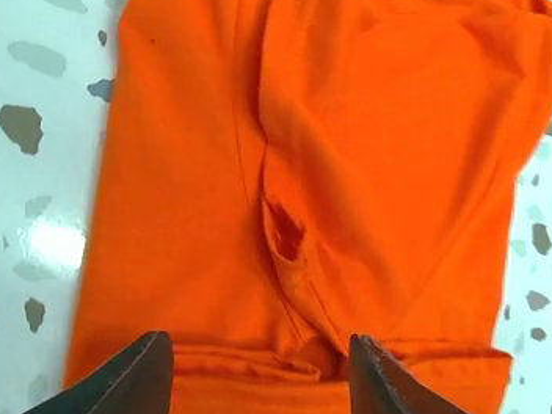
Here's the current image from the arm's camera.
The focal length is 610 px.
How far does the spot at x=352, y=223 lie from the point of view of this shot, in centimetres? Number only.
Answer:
26.8
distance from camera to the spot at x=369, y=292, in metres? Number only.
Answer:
0.278
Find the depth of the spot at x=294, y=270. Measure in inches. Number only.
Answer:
9.9
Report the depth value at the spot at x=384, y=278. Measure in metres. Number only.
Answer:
0.279
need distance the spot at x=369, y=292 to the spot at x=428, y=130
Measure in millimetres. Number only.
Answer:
90
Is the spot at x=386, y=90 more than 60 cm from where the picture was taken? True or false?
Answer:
False.
